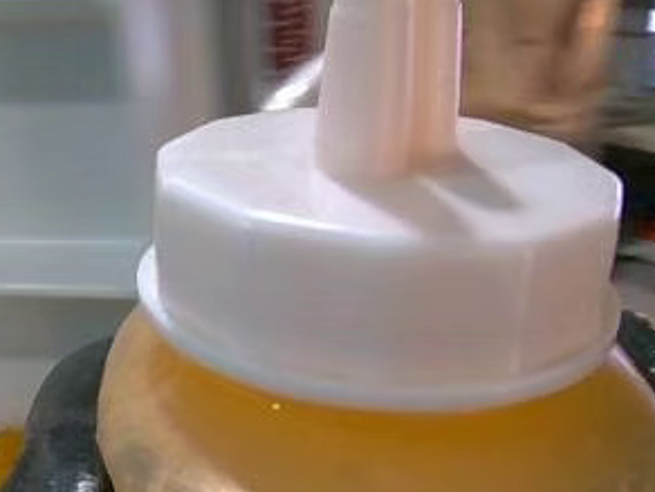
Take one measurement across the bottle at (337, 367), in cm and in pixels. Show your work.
Actual span ≈ 4.1 cm
Edge pixels: (108, 367), (631, 367)
Span in pixels = 631 − 108 = 523 px
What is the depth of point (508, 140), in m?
0.07
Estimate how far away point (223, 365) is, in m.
0.06
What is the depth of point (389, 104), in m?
0.06
